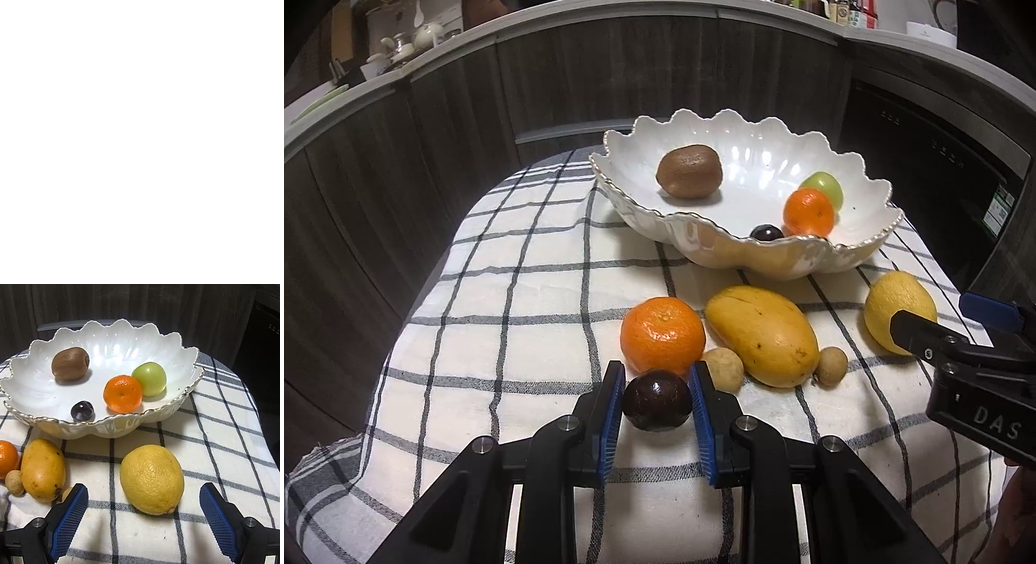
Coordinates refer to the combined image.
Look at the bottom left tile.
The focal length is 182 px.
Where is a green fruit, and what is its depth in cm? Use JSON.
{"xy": [150, 379], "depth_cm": 22.3}
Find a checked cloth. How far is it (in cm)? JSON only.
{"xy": [214, 446], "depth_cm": 21.7}
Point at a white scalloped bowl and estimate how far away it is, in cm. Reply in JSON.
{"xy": [30, 387], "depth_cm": 22.9}
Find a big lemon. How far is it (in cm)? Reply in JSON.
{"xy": [152, 482], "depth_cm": 13.1}
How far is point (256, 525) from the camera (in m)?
0.066
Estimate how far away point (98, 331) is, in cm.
30.7
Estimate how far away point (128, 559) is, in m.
0.131
